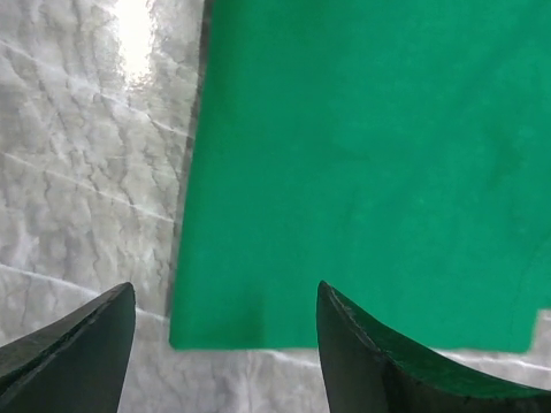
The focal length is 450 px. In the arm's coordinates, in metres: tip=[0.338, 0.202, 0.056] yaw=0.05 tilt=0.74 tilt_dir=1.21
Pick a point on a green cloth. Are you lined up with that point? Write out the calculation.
Green cloth: at (397, 148)
Going straight down, the gripper lands at: (190, 261)
Gap right in the picture ≈ 0.100 m
Gap up in the picture ≈ 0.046 m
Picture right, in the arm's axes = (cos(yaw), sin(yaw)) = (cos(0.05), sin(0.05)) = (0.999, 0.050)
Picture up, in the arm's axes = (-sin(yaw), cos(yaw)) = (-0.050, 0.999)
Move = gap right * picture right + gap up * picture up = 0.100 * (0.999, 0.050) + 0.046 * (-0.050, 0.999) = (0.098, 0.051) m
Target = tip + move = (0.338, 0.202) + (0.098, 0.051) = (0.436, 0.253) m
Length of the move = sqrt(0.098^2 + 0.051^2) = 0.110 m
Lined up (within 0.02 m)? 0.110 >= 0.02, so no
